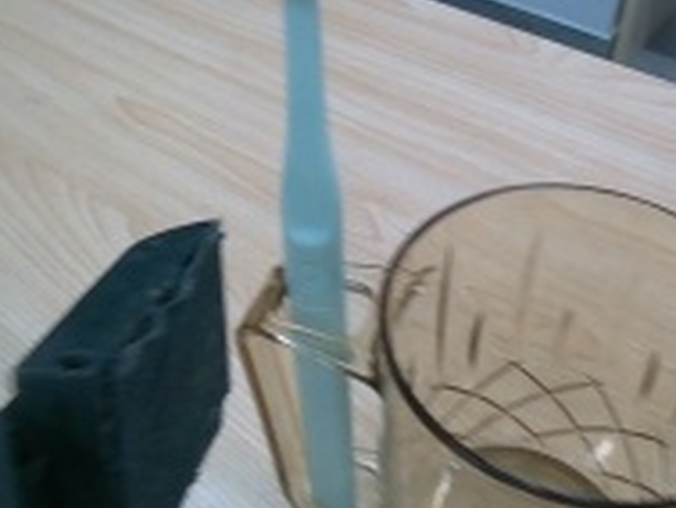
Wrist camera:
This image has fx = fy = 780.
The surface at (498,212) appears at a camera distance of 169mm.
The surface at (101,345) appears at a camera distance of 71mm.
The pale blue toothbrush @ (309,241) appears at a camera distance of 153mm.
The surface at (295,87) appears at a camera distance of 140mm.
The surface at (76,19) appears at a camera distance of 438mm.
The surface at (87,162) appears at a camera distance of 341mm.
